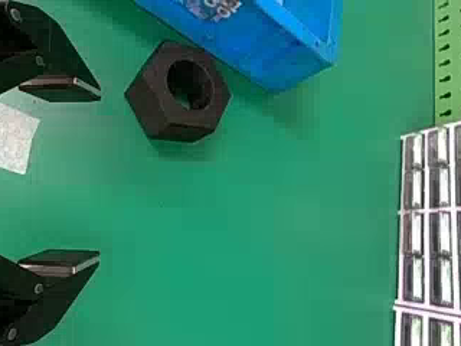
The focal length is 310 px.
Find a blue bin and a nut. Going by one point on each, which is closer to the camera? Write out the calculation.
Blue bin: at (272, 38), depth ≈ 34.1 cm
Nut: at (175, 105), depth ≈ 28.1 cm
Depths: 28.1 < 34.1
Closer: nut
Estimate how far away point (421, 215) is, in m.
0.547
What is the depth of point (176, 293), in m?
0.308
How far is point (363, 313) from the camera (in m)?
0.480
